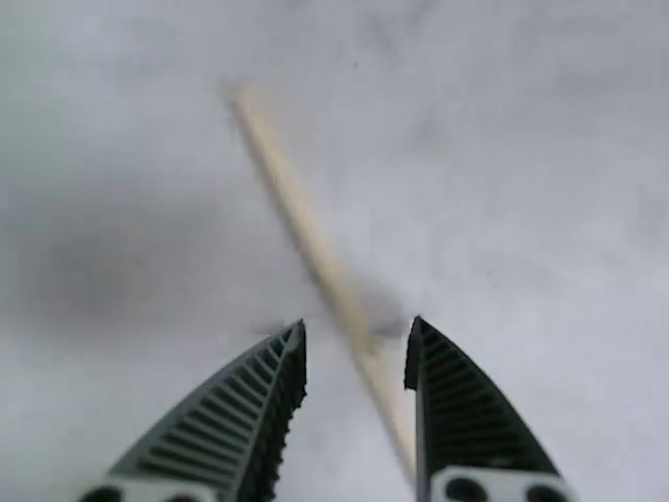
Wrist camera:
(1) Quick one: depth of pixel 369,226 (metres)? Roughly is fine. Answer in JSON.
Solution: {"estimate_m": 0.14}
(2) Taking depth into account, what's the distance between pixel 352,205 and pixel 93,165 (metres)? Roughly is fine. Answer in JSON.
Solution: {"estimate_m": 0.07}
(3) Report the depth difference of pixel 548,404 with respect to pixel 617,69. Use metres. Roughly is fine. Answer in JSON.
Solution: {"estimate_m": 0.05}
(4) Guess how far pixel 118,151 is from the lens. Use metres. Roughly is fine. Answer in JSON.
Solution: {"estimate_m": 0.13}
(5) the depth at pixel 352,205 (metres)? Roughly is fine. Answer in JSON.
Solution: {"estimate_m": 0.14}
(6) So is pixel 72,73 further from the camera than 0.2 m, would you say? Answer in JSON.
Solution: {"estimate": false}
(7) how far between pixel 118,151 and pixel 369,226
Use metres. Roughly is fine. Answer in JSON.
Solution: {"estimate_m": 0.07}
